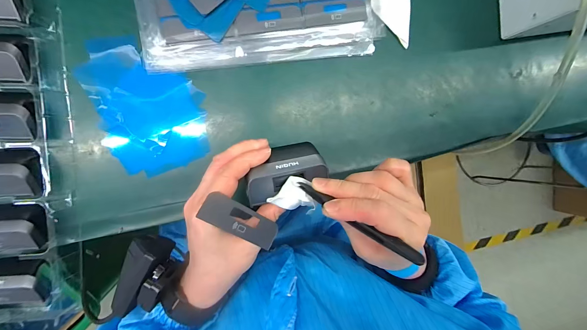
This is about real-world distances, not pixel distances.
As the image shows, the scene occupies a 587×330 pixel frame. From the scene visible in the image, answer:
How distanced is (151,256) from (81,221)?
5.71 inches

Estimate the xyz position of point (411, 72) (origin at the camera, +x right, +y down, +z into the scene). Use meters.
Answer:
(0.150, -0.118, 0.326)

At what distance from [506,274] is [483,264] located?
168mm

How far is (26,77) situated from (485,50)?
52.9cm

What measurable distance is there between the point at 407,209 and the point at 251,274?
0.557 ft

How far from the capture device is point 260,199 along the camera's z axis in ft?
0.724

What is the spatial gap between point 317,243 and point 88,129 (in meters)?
0.294

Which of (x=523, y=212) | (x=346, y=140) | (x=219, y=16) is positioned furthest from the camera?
(x=523, y=212)

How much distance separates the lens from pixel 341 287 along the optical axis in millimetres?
247

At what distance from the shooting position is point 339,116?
318mm

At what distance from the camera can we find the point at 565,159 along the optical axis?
749 mm

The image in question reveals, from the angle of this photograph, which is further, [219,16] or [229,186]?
[219,16]

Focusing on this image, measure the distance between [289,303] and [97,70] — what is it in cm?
30.9

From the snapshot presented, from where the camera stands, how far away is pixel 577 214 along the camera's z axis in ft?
3.781

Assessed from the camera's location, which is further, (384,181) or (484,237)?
(484,237)

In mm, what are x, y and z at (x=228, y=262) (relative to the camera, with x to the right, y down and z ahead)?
(-54, 81, 212)

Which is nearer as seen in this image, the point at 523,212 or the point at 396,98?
the point at 396,98

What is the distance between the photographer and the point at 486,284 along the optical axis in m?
1.350

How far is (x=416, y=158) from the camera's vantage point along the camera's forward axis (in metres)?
0.345

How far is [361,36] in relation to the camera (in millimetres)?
301

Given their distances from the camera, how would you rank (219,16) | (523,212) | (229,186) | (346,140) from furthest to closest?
(523,212) → (346,140) → (219,16) → (229,186)

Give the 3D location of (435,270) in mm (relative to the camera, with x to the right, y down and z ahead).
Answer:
(155, 116, 280)

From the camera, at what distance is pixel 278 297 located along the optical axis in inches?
8.70
